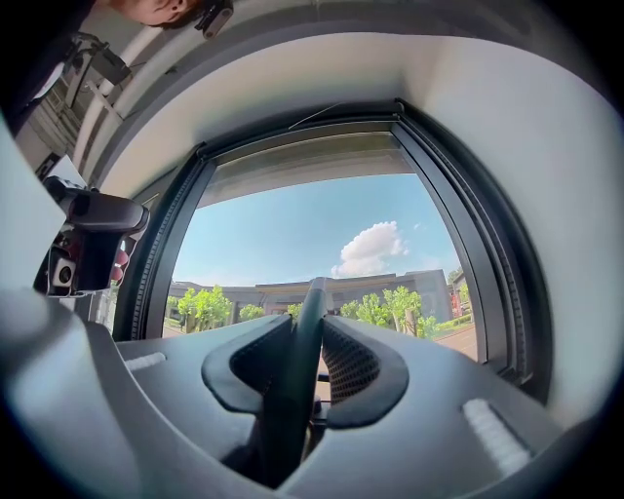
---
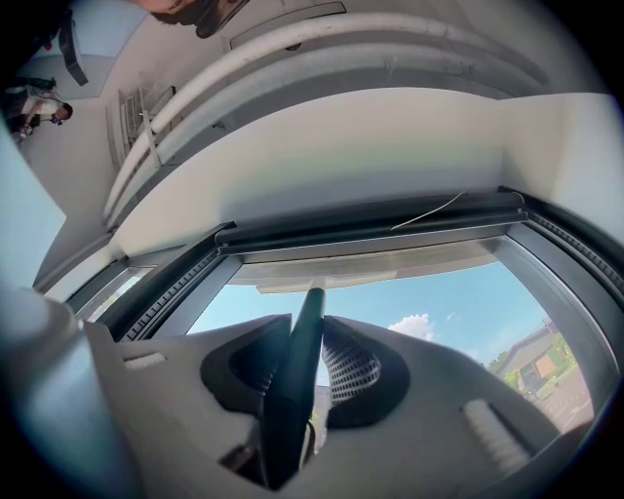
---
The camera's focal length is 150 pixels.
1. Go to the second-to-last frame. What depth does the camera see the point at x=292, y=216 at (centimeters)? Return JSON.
{"answer_cm": 43.5}
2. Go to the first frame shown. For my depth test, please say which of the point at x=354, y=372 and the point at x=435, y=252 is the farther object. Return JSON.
{"answer": "point at x=435, y=252"}
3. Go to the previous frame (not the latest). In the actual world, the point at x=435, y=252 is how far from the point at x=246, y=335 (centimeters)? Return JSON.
{"answer_cm": 42.5}
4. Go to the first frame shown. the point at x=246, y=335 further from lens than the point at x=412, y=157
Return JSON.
{"answer": false}
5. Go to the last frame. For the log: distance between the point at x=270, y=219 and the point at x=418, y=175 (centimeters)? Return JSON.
{"answer_cm": 40.3}
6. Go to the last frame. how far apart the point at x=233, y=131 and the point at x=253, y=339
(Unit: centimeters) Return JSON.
{"answer_cm": 44.8}
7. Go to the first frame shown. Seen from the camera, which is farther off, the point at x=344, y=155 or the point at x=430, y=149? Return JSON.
{"answer": "point at x=344, y=155"}
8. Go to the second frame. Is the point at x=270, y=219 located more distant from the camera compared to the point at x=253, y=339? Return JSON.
{"answer": true}
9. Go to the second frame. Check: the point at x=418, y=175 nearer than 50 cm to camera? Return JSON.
{"answer": true}
